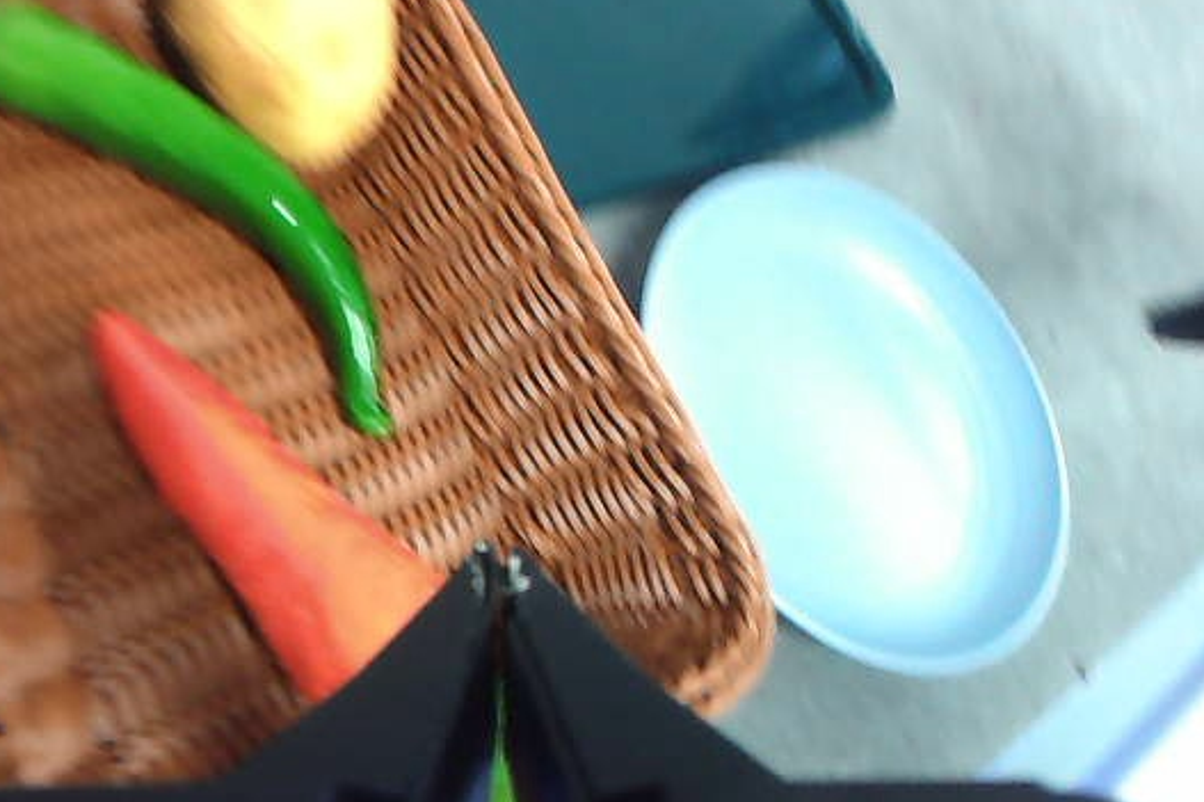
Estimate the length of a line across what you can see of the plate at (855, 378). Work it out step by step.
True size: about 21.6 cm
Edge pixels: (752, 167), (990, 660)
Size in pixels = sqrt((990 - 752)^2 + (660 - 167)^2) = 547 px
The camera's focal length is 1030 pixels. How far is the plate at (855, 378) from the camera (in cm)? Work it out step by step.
Distance from the camera = focal length * true size / size in pixels = 1030 * 21.6 / 547 = 40.7 cm
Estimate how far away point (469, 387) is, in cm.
32.5
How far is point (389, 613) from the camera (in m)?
0.232
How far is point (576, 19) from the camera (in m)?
0.432
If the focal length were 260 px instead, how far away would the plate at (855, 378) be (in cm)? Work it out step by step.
Distance from the camera = focal length * true size / size in pixels = 260 * 21.6 / 547 = 10.3 cm
